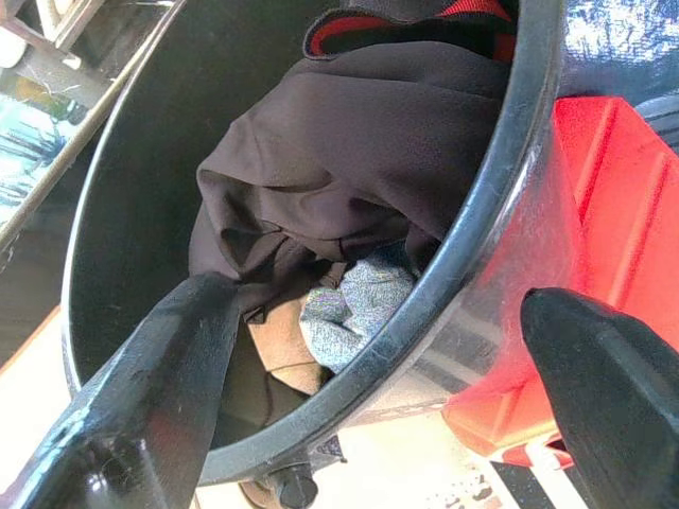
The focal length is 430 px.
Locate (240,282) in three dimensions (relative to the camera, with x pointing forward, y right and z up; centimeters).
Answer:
(28.0, -6.6, -1.7)

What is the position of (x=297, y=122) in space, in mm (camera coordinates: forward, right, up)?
(187, -20, 59)

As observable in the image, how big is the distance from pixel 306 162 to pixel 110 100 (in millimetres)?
286

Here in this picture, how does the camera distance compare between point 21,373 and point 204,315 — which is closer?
point 204,315

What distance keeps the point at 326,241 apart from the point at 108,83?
12.48 inches

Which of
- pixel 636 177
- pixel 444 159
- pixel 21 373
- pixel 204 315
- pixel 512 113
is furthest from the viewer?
pixel 21 373

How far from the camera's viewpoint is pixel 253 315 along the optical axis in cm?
29.7

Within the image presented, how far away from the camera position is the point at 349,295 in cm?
25.4

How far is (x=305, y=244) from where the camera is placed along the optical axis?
24.2 cm

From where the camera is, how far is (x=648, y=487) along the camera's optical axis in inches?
2.46

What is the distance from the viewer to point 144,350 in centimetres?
6.7

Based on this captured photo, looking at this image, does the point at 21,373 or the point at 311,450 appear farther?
the point at 21,373

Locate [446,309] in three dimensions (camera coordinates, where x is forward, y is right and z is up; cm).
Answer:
(10.5, 2.6, -1.3)

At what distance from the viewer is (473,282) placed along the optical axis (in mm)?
105

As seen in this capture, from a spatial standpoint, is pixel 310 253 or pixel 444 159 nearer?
pixel 444 159

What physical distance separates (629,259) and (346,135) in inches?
10.45

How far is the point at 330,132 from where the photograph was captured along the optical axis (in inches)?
6.99

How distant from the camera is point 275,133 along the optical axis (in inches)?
8.24

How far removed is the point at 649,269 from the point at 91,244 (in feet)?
1.29

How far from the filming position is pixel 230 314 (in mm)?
96

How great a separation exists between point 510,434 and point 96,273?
1.141 ft

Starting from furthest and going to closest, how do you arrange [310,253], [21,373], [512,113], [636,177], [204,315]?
[21,373], [636,177], [310,253], [512,113], [204,315]

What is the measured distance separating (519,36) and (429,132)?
0.05m
